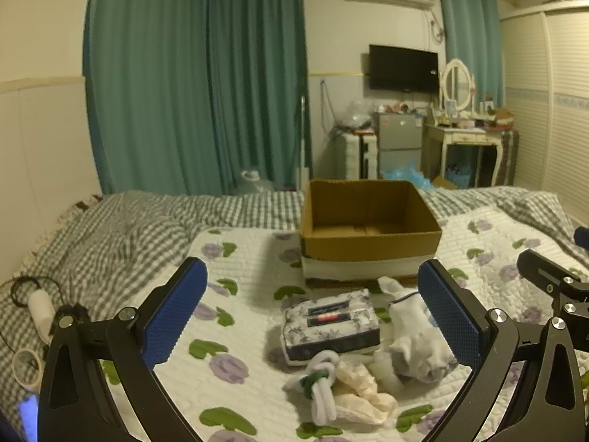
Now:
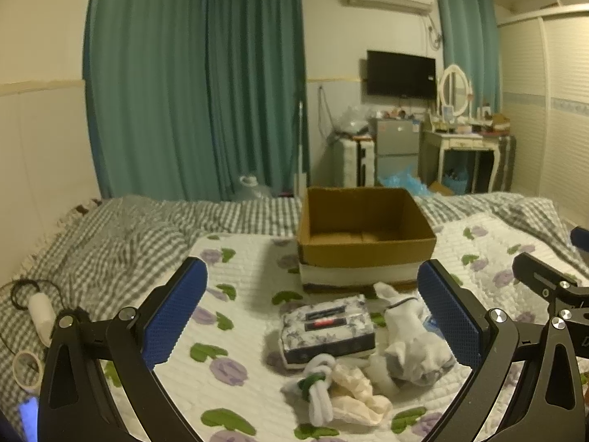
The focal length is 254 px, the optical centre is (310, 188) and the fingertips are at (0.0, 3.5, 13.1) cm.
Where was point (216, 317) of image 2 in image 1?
[216, 312]
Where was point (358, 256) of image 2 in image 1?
[361, 249]
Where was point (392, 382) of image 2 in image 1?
[397, 379]
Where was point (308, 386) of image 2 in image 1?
[311, 384]
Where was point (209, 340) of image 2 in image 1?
[209, 336]
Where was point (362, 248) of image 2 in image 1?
[366, 241]
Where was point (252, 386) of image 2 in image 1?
[253, 384]
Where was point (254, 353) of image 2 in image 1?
[255, 349]
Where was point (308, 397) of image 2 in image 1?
[311, 395]
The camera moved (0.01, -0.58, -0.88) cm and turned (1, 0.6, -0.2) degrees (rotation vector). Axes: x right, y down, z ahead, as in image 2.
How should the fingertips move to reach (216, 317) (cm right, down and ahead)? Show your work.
Same point in image 1: (216, 312)
Lens distortion: too large to triangulate
Depth by eye ~ 30.3 cm
Right of the camera ~ -13.1 cm
Down from the camera ~ 17.9 cm
From the fingertips = (right, down, depth) - fingertips = (-13.1, 17.9, 30.3) - (0.0, 3.5, 13.1) = (-13.1, 14.4, 17.2) cm
If I closed now, would that point be between the fingertips? no
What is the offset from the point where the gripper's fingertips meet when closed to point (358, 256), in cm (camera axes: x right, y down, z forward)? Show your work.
Same point in image 1: (361, 249)
Lens distortion: small
With the camera's turn undone = (361, 249) rotated by (-1, -0.6, 0.2) degrees = (358, 254)
Parallax in y = 254 - 256 = -2 px, too small to triangulate
Depth by eye ~ 35.7 cm
Right of the camera ~ 6.9 cm
Down from the camera ~ 9.9 cm
From the fingertips = (right, down, depth) - fingertips = (6.9, 9.9, 35.7) - (0.0, 3.5, 13.1) = (6.9, 6.4, 22.6) cm
If I closed now, would that point be between the fingertips? no
